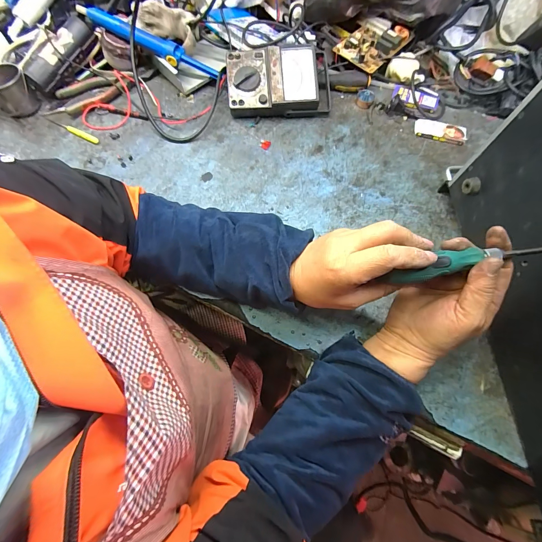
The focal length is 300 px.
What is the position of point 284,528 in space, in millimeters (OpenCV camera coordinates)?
(12, 239, 278)

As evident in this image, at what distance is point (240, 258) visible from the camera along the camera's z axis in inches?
12.95

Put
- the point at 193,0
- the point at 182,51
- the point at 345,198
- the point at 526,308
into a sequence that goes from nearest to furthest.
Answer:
the point at 526,308 → the point at 345,198 → the point at 182,51 → the point at 193,0

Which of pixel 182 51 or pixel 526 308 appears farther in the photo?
pixel 182 51

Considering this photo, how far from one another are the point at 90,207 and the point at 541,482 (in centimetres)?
57.3

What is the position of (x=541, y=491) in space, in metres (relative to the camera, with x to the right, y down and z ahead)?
(0.297, 0.242, 0.329)

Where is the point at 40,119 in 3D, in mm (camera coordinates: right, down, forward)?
(-437, -287, 567)

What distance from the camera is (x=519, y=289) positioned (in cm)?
35.9

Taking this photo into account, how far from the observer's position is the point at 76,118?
56.8 centimetres

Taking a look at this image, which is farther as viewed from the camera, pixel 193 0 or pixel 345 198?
pixel 193 0

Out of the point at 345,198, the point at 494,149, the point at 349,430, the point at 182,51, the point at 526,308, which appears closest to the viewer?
the point at 349,430

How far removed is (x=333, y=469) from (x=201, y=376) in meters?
0.199

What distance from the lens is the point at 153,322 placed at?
1.055ft

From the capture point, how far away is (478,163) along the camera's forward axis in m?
0.417

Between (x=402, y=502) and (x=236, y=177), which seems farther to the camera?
(x=402, y=502)

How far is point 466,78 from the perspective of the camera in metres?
0.591

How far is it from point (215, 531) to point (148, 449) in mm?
108

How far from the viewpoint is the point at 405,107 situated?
0.593 metres

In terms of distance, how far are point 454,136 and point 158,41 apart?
0.591 m

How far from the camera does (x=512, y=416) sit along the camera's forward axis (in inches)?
14.64

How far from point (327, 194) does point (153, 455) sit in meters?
0.434

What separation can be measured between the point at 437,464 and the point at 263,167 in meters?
1.117

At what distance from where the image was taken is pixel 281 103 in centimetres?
55.0
